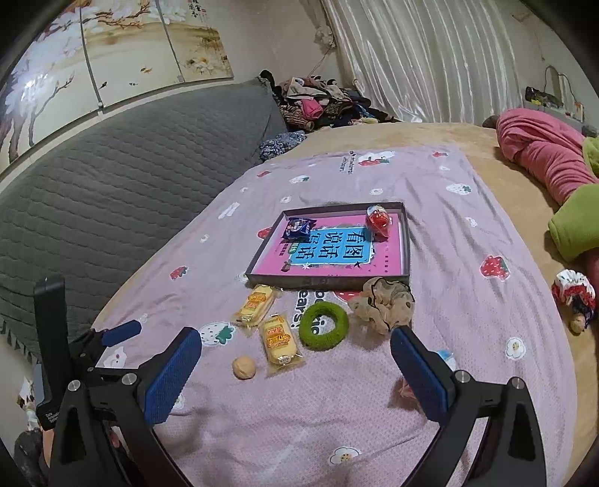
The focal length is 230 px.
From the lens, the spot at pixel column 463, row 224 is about 38.9 centimeters away.
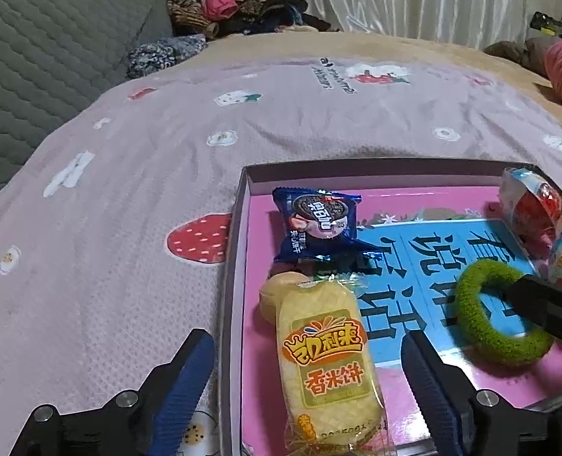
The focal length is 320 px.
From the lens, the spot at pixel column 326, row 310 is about 13.8 centimeters away.
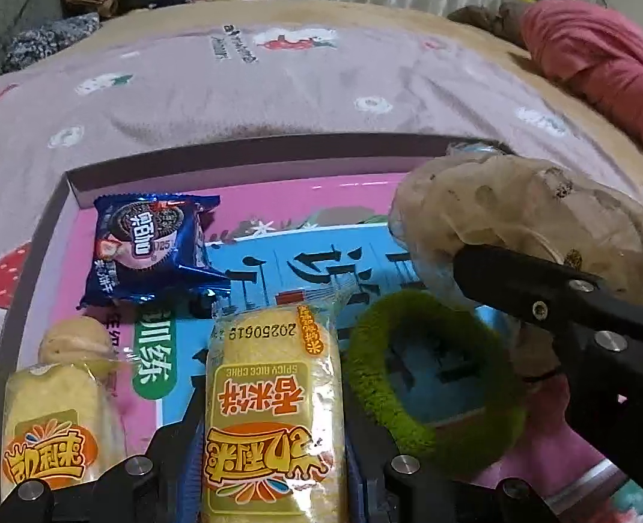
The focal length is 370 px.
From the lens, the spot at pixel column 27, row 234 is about 18.0 centimeters away.
